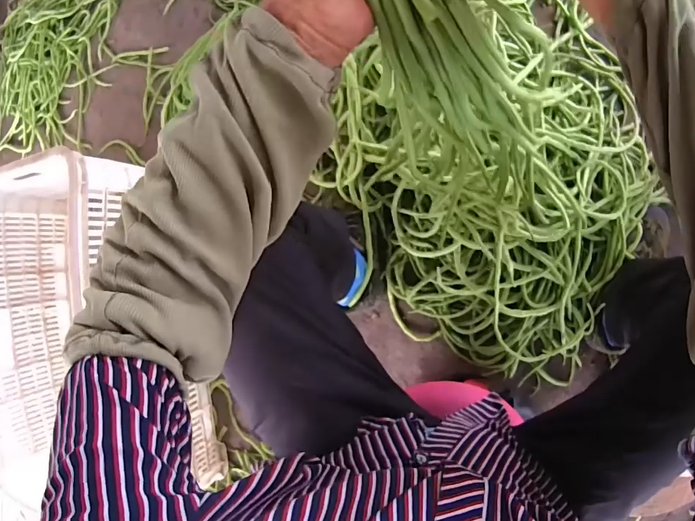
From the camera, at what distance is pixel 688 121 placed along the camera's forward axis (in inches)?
6.84

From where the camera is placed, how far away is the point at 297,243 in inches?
14.64

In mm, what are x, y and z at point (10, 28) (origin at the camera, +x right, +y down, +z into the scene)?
(-1065, -714, 981)

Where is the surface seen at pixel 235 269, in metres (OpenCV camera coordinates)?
(-0.070, 0.006, 0.280)

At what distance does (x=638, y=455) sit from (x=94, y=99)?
1.13m

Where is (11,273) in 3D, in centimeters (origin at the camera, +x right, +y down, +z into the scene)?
(-68.5, 2.7, 73.8)

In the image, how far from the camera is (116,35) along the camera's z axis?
0.84 metres

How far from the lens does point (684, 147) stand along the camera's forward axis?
0.593 ft

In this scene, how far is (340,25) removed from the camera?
0.22 meters

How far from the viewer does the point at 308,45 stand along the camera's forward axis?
0.730ft

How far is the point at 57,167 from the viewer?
1.648ft

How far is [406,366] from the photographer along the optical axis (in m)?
0.72

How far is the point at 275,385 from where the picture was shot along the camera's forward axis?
360mm
